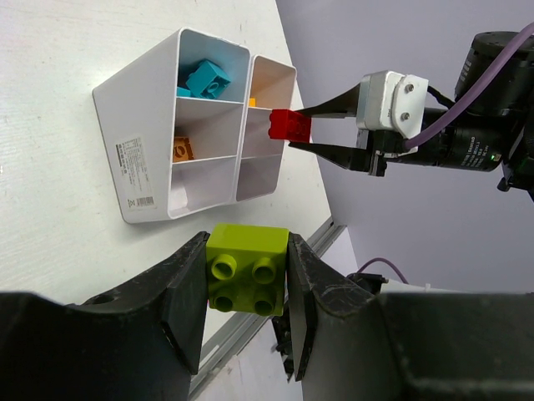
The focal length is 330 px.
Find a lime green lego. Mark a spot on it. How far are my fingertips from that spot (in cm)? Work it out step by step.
Where the fingertips would meet: pixel (248, 240), depth ≈ 14.9 cm
Lime green lego: pixel (245, 255), depth ≈ 12.5 cm
Ahead = object depth − fingertip depth = 12.5 − 14.9 = -2.4 cm
Right of the fingertips ≈ 0.0 cm
Down from the fingertips ≈ 0.3 cm
Distance = √(ahead² + right² + down²) = √((-2.4)² + 0.0² + 0.3²) = 2.4 cm
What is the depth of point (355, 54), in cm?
69.0
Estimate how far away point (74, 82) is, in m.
0.31
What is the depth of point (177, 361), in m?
0.09
